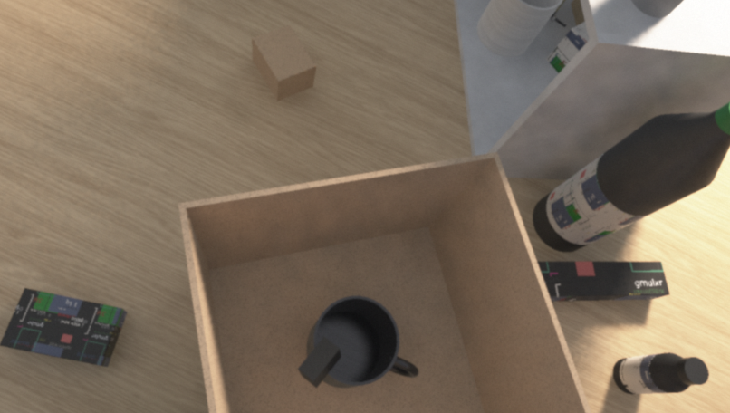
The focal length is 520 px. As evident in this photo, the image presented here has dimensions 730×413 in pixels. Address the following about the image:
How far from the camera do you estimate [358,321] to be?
644 mm

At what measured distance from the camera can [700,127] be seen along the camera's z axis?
0.493 metres

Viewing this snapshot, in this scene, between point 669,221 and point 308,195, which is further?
point 669,221

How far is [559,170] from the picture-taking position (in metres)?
0.748

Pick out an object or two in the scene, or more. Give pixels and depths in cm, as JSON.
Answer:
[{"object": "box", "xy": [604, 280], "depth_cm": 69.4}, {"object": "bottle", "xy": [658, 373], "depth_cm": 61.0}, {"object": "mug", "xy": [360, 341], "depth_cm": 63.6}]

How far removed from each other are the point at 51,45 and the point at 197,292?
498mm

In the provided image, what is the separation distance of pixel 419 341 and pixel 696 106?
421mm

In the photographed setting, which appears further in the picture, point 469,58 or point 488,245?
point 469,58

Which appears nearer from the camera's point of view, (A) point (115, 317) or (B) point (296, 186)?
(B) point (296, 186)

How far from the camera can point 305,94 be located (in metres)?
0.750

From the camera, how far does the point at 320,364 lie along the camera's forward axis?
1.653ft

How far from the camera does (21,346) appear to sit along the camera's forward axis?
54.9 centimetres

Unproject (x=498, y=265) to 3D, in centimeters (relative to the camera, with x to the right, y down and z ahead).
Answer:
(13.8, 6.1, 54.0)

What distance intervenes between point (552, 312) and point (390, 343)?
191 mm

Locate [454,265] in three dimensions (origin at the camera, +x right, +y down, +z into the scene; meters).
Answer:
(0.111, 0.074, 0.649)

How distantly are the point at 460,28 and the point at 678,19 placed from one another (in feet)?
1.221

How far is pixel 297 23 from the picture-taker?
0.790 m

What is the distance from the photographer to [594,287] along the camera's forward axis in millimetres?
687
